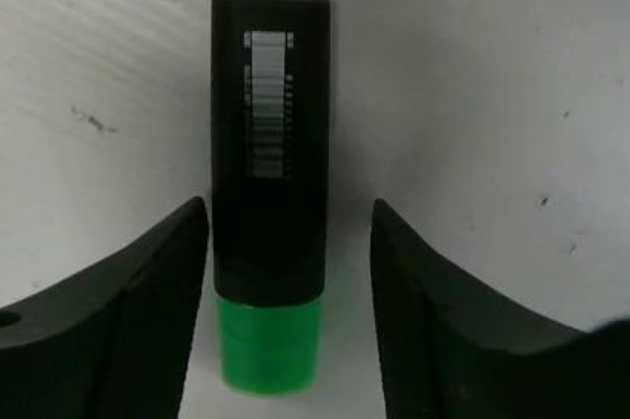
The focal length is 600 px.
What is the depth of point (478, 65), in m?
0.13
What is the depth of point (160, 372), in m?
0.10
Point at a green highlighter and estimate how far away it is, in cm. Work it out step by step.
Pixel: (269, 74)
Edges: (214, 192), (326, 192)
Apparent span = 326 − 214 = 112 px
Real span ≈ 2.5 cm
Depth = focal length × real span / apparent span = 600 × 2.5 / 112 = 13.4 cm
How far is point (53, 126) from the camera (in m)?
0.14
